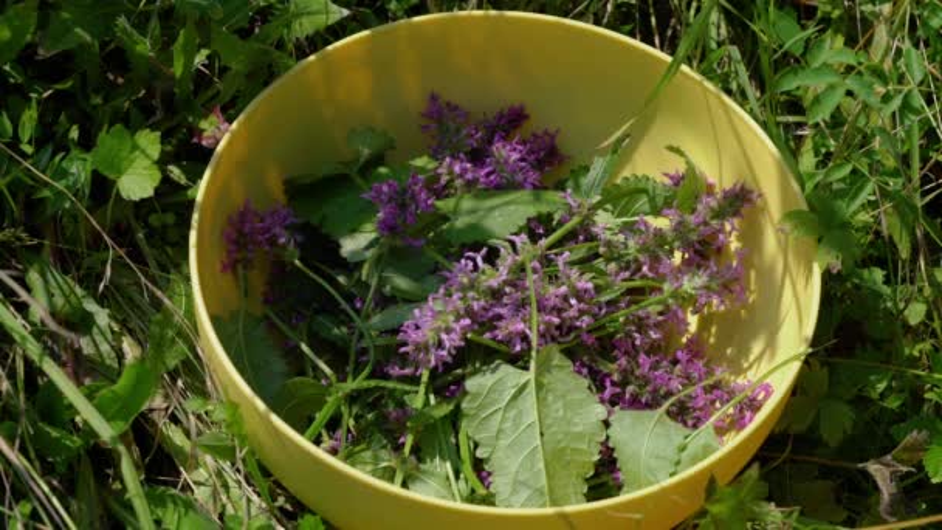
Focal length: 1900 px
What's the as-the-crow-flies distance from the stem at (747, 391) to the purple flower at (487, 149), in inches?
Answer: Approx. 6.4 inches.
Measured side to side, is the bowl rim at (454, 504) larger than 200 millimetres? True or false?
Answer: True.
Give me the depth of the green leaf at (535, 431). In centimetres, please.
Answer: Approx. 75.6 centimetres.
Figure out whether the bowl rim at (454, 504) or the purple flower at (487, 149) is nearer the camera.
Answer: The bowl rim.
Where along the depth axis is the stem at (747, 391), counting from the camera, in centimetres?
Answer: Approx. 76.9 centimetres.
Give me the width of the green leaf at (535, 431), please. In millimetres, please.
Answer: Approx. 53 millimetres.
